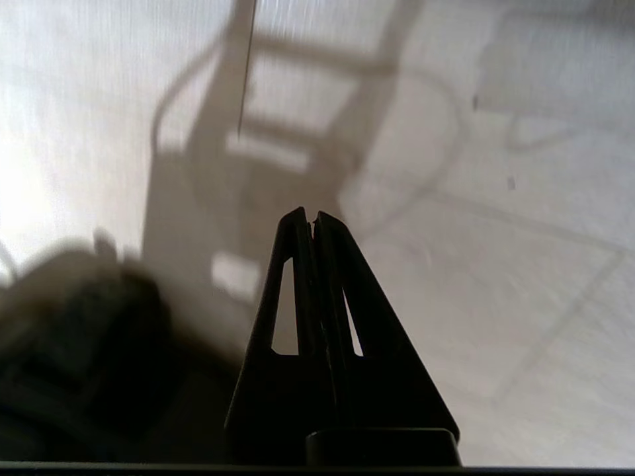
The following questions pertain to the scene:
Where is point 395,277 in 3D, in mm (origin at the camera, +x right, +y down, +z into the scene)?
(65, 34, 370)

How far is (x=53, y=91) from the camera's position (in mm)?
332

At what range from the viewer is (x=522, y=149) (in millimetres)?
290

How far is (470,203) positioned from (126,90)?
0.273 m

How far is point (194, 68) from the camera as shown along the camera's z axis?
0.301 m

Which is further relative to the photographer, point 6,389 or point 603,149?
point 6,389

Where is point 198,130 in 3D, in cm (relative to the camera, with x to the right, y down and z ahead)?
(-9.5, -8.5, 32.8)

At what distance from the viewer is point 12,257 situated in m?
0.464

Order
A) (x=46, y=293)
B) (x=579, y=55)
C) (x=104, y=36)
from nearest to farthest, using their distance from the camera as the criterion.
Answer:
1. (x=579, y=55)
2. (x=104, y=36)
3. (x=46, y=293)

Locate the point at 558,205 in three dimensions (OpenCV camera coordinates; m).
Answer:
(0.163, -0.022, 0.306)

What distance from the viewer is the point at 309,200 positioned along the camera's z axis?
34.3 centimetres

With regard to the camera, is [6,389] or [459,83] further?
[6,389]

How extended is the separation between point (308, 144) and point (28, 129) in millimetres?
257

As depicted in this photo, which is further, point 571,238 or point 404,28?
point 571,238

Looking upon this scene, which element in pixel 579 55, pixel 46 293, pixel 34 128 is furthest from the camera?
pixel 46 293

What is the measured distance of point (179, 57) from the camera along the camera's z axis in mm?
298

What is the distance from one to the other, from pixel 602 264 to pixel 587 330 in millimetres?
66

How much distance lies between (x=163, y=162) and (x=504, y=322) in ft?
1.038

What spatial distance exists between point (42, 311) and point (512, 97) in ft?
1.808

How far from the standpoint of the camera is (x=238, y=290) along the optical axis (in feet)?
1.370

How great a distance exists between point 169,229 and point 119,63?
0.489 ft

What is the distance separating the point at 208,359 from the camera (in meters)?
0.487

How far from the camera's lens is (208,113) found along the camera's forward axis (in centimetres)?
31.8
